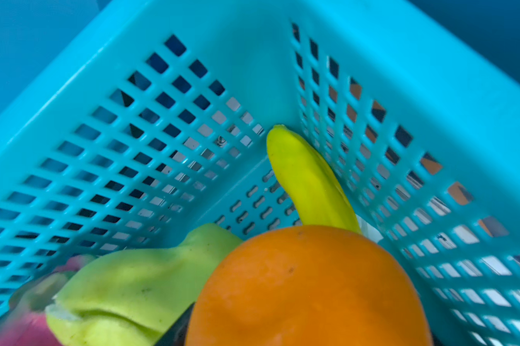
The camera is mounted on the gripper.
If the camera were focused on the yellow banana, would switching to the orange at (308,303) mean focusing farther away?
No.

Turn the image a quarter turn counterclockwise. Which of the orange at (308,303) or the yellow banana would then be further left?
The yellow banana.

